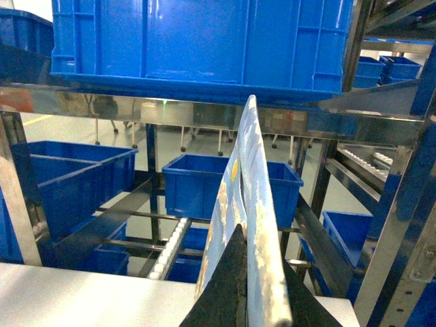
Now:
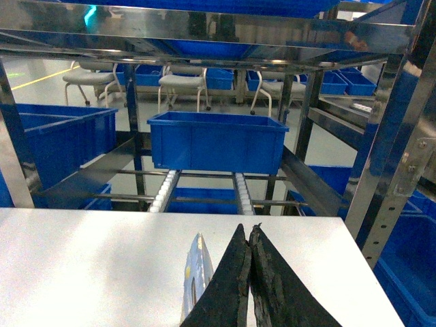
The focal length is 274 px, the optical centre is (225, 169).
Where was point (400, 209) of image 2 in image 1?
[418, 295]
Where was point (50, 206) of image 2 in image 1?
[58, 261]
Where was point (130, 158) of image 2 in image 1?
[146, 197]
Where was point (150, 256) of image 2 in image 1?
out of view
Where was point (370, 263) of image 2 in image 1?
out of view
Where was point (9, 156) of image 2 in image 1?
[22, 219]
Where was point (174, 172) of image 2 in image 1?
[185, 220]
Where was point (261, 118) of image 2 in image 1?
[278, 165]
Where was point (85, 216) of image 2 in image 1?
[87, 278]
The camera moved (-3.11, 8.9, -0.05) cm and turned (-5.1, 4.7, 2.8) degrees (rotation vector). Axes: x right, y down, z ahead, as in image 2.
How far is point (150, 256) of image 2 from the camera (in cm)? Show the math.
Match in image 1: out of view, so can't triangulate
Depth by eye: about 43.0 cm
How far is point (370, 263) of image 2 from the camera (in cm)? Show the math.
Match in image 1: out of view, so can't triangulate
Depth by eye: about 65.3 cm
